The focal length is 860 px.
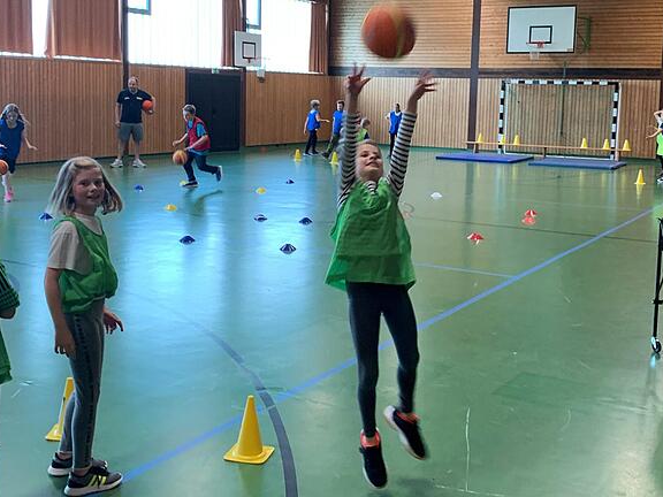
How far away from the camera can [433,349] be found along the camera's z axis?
6.72 metres

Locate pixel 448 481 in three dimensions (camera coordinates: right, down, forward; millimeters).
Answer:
(598, 1192, 4389)

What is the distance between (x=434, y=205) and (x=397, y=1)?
17876 mm

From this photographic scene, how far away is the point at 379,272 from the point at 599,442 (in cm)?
183

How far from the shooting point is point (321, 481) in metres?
4.38

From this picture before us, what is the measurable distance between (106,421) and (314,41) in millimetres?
27284

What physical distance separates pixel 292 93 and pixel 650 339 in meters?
24.6

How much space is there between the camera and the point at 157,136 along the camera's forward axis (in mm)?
25341

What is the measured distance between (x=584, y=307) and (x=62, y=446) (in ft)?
17.1

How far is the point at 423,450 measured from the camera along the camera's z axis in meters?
4.42

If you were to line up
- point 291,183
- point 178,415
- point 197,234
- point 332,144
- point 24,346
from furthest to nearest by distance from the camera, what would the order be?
point 332,144 → point 291,183 → point 197,234 → point 24,346 → point 178,415

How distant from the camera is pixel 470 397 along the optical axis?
5633 millimetres

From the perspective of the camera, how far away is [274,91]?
29.6 meters

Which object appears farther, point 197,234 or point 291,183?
point 291,183

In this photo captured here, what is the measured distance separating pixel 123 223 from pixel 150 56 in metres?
13.1

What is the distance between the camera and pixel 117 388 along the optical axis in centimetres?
573

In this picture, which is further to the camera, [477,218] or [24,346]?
[477,218]

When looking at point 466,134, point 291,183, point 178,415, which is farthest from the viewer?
point 466,134

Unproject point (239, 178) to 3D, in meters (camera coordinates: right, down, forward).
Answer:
(-2.02, -1.54, 19.13)

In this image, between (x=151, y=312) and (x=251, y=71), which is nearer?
(x=151, y=312)

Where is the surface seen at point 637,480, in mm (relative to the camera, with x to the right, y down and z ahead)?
(1586, 1204, 4422)

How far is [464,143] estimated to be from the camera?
3013 cm

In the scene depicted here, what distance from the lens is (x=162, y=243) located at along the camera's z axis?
11094mm
